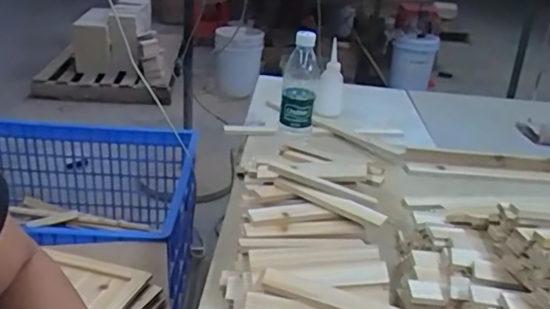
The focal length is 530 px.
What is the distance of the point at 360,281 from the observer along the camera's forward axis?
1.982ft

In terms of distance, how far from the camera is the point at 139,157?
1.790 metres

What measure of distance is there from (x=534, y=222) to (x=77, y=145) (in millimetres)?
1476

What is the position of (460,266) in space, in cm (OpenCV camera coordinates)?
(22.2, 13.5, 63.7)

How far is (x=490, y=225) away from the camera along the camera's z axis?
0.681 metres

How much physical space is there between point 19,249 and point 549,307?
0.495m

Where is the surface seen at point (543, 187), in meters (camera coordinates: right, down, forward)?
(0.492, 0.060, 0.974)

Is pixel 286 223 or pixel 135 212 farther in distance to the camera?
pixel 135 212

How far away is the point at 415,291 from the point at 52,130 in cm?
147.7

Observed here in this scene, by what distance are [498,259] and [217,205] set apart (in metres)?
1.503

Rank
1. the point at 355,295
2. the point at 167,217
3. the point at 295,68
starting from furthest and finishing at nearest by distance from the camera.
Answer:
1. the point at 167,217
2. the point at 295,68
3. the point at 355,295

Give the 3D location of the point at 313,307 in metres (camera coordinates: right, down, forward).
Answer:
(0.041, 0.164, 0.568)

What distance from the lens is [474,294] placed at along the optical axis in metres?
0.597

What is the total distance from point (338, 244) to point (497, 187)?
1.432 feet

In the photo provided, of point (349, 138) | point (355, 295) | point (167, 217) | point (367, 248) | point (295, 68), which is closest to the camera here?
point (355, 295)

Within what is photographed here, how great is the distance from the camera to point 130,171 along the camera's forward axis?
180.6 cm

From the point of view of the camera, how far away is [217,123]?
7.131ft

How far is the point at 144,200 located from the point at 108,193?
12.7cm

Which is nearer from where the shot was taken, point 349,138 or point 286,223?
point 286,223

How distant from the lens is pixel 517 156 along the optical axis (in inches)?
41.68

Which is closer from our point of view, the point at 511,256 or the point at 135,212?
the point at 511,256

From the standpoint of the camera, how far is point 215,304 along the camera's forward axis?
0.617 m

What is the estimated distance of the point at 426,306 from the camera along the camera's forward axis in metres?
0.612
